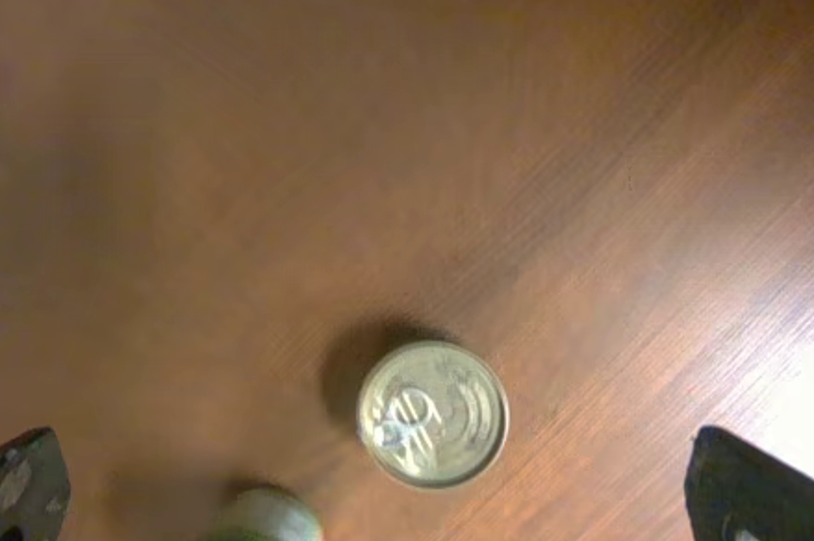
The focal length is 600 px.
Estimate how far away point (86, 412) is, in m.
0.367
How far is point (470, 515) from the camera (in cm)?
34.0
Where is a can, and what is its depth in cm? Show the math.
Position in the image: (432, 404)
Edges: (380, 362), (485, 467)
Size in the image = √((485 - 380)² + (467 - 362)²) = 148 px
Actual size ≈ 7.5 cm
Distance from the camera = focal length · actual size / size in the image = 600 · 7.5 / 148 = 30.4 cm
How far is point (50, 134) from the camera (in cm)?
36.9
